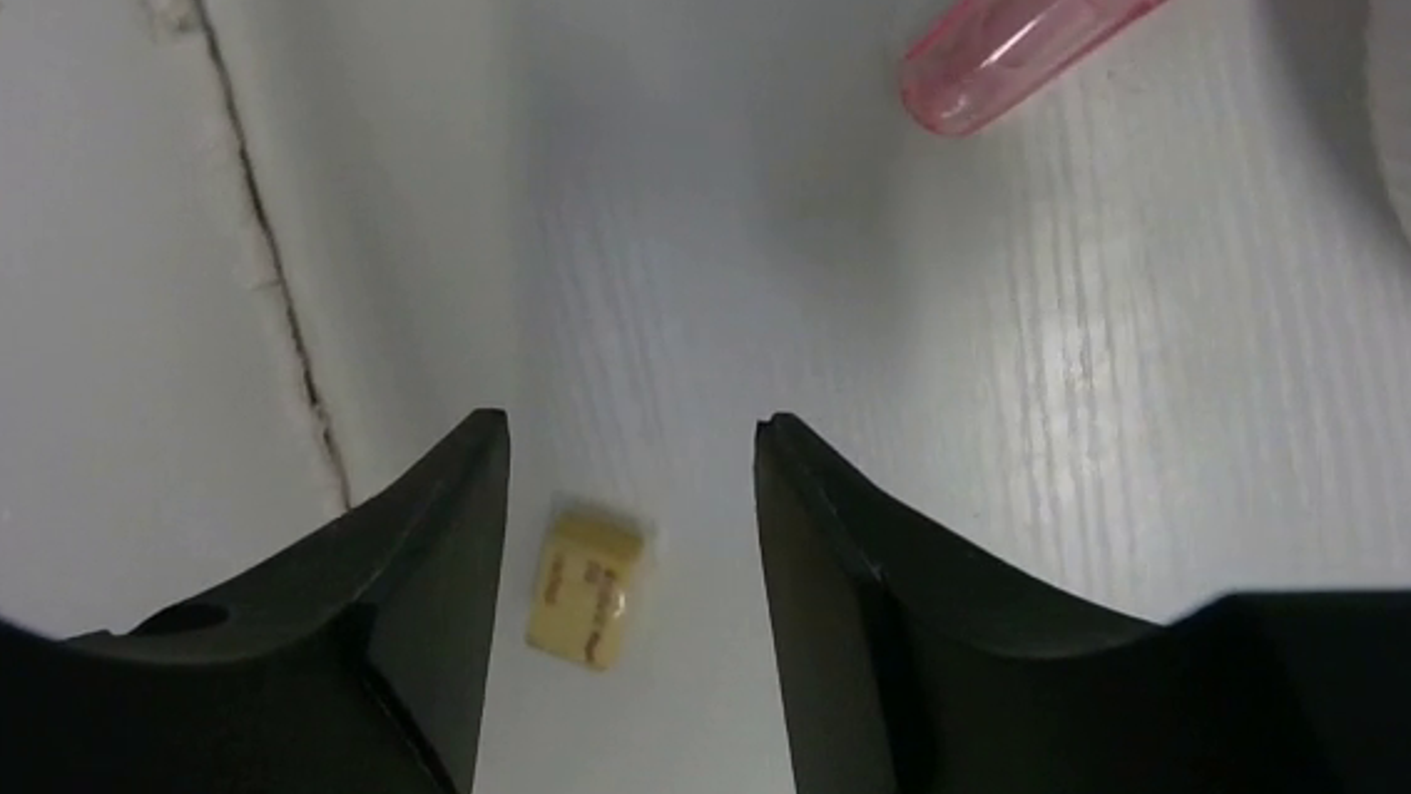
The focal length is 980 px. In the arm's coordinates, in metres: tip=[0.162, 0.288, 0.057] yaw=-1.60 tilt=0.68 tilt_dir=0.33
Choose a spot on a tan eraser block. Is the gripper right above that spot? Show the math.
Tan eraser block: at (588, 586)
Spot straight below the gripper: (724, 314)
Gap right in the picture ≈ -0.030 m
Gap up in the picture ≈ -0.067 m
Picture right, in the arm's axes = (cos(yaw), sin(yaw)) = (cos(-1.60), sin(-1.60)) = (-0.029, -1.000)
Picture up, in the arm's axes = (-sin(yaw), cos(yaw)) = (1.000, -0.029)
Move = gap right × picture right + gap up × picture up = -0.030 × (-0.029, -1.000) + (-0.067) × (1.000, -0.029) = (-0.066, 0.032) m
New position = tip + move = (0.162, 0.288) + (-0.066, 0.032) = (0.096, 0.320) m
Length of the move = √((-0.066)² + 0.032²) = 0.073 m
Lined up (within 0.02 m)? 0.073 ≥ 0.02, so no
